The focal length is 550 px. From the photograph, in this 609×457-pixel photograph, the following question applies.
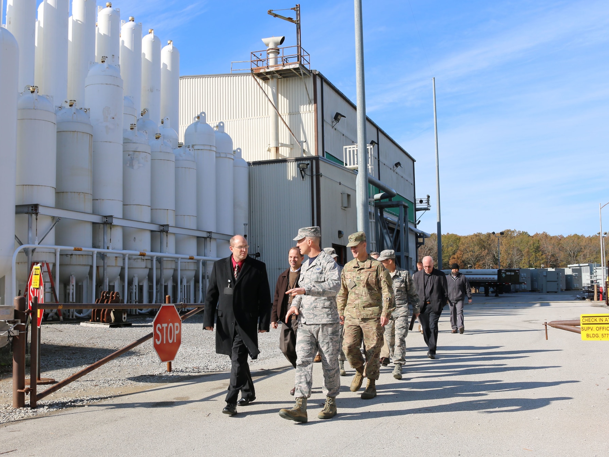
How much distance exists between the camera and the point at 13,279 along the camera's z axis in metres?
15.7

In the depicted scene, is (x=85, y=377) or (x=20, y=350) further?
(x=85, y=377)

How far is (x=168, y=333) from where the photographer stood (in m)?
8.14

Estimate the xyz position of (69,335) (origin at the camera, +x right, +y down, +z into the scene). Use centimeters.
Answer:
(-553, 252, 1299)

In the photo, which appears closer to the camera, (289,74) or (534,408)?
(534,408)

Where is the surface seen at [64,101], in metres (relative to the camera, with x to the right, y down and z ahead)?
(-8.68, -4.59, 20.01)

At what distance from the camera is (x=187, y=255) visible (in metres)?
22.4

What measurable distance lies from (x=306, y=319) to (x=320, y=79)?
27.6m

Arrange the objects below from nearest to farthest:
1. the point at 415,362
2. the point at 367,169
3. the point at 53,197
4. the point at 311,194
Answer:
the point at 415,362, the point at 367,169, the point at 53,197, the point at 311,194

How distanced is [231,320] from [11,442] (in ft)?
7.69

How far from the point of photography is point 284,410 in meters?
5.58

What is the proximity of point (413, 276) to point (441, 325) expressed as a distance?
859cm

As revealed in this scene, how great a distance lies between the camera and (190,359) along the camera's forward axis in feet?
33.3

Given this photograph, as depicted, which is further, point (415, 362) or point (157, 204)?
point (157, 204)

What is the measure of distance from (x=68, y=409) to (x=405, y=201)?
46484 millimetres

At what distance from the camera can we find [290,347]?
7.14m

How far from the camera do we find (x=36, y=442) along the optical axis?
492 centimetres

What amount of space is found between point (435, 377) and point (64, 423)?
16.7ft

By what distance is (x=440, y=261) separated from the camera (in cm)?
3518

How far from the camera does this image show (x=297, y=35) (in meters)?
31.6

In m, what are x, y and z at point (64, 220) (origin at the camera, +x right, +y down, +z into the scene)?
(-7.92, -0.26, 18.24)

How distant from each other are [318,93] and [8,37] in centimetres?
1833

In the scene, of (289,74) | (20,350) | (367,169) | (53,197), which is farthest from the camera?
(289,74)
